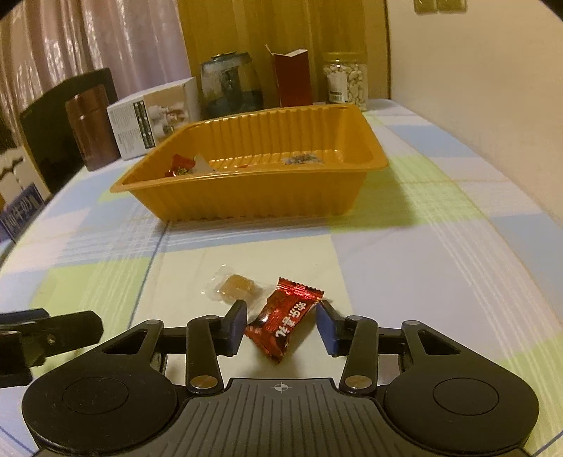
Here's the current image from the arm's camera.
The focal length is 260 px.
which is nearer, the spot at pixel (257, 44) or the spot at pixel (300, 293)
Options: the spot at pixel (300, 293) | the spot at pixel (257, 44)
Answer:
the spot at pixel (300, 293)
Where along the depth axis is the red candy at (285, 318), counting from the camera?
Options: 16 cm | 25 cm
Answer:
16 cm
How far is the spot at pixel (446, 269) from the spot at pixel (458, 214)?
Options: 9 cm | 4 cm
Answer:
9 cm
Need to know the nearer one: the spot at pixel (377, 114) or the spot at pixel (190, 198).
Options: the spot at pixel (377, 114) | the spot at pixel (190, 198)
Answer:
the spot at pixel (190, 198)
